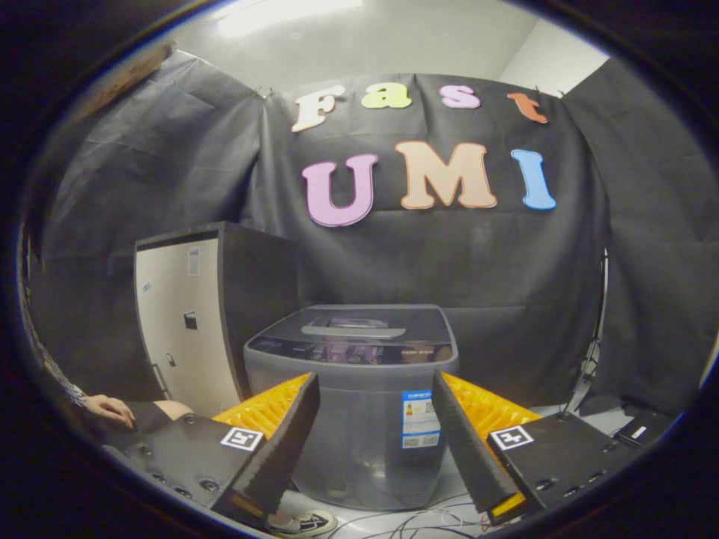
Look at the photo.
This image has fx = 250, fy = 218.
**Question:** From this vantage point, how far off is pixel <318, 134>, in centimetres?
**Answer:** 82.7 centimetres

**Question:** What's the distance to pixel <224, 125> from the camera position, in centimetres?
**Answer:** 74.2 centimetres

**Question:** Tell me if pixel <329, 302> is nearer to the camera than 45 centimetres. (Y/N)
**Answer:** N

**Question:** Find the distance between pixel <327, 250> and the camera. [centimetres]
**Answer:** 80.8 centimetres

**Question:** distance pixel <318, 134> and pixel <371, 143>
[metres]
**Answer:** 0.233 metres

